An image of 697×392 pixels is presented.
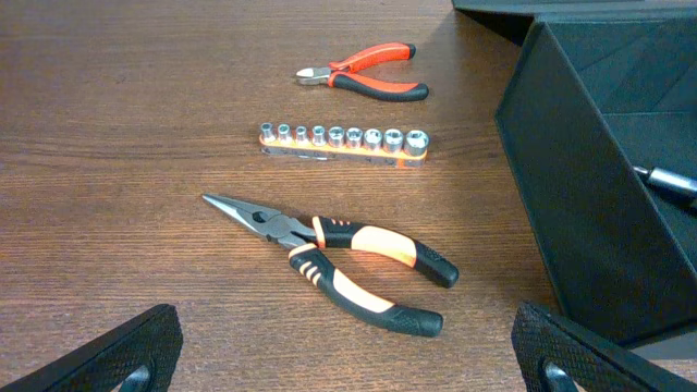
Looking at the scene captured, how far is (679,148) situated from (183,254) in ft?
1.182

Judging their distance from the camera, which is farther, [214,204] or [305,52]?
[305,52]

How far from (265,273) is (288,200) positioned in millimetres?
53

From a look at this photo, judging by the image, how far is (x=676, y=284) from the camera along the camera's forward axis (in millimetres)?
136

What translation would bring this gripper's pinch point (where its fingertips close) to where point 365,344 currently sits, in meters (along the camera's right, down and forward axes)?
(0.010, 0.046, 0.095)

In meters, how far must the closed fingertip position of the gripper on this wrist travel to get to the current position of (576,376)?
0.053

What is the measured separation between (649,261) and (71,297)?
0.978ft

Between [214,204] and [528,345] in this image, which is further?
[214,204]

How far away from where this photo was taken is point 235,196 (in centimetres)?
24.5

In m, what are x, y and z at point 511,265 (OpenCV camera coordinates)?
(0.099, 0.042, 0.215)

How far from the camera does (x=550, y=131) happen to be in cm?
21.4

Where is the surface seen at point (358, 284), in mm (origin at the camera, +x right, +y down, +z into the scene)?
(5, 52, 209)

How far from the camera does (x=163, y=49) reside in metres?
0.339

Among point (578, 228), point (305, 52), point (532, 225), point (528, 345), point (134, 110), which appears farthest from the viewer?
point (305, 52)

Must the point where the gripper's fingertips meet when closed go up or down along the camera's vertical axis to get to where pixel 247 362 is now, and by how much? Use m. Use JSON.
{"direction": "down", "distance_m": 0.054}

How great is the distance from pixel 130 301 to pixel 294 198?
115mm

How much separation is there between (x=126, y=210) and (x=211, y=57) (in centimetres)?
17.1

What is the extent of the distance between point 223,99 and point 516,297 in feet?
0.872

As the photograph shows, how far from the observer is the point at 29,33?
355mm

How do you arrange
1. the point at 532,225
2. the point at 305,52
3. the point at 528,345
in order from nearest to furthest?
the point at 528,345, the point at 532,225, the point at 305,52

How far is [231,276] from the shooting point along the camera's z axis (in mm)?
213

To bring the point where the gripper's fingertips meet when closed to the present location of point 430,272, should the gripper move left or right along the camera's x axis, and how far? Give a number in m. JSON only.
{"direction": "right", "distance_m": 0.047}

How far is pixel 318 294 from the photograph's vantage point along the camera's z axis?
20.6 cm

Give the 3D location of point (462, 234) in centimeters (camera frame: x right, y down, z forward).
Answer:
(7.2, 2.4, 22.7)

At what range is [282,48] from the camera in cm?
34.0

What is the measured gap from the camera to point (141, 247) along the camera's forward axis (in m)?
0.224

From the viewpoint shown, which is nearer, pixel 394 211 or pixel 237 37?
pixel 394 211
